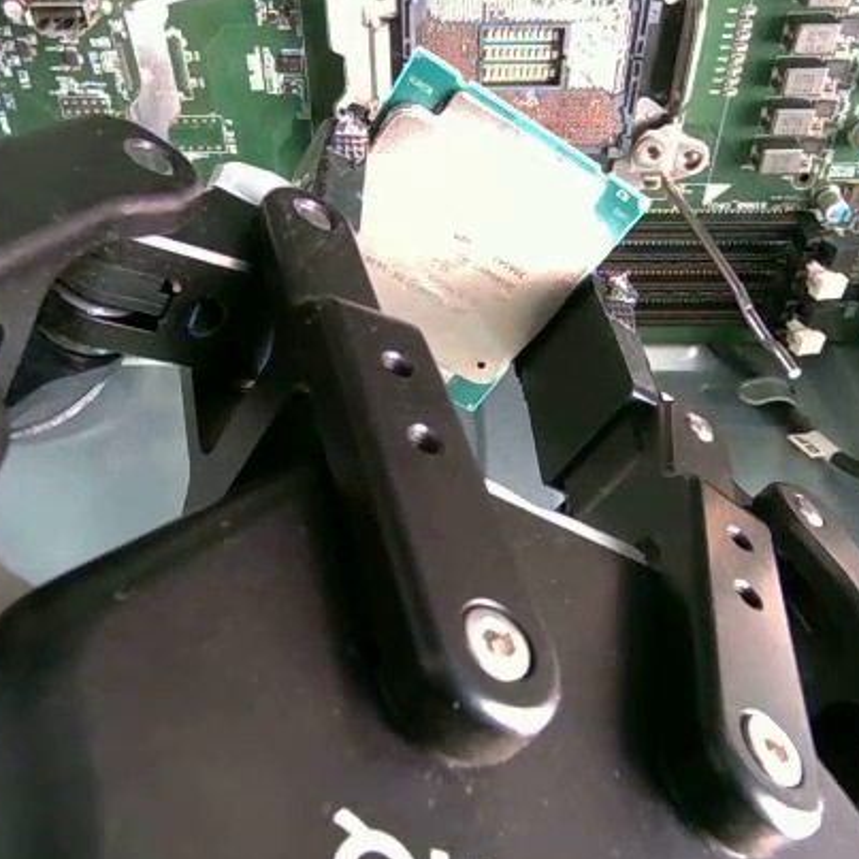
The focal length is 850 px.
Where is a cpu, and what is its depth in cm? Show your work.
Location: (489, 233)
Opposite edges: (365, 175), (559, 304)
Span in pixels = √((559 − 365)² + (304 − 175)²) = 233 px
True span ≈ 4.2 cm
Distance = focal length × true span ÷ span in pixels = 850 × 4.2 ÷ 233 = 15.3 cm
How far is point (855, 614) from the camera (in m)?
0.112
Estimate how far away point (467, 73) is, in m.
0.207
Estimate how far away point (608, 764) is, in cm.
7.5
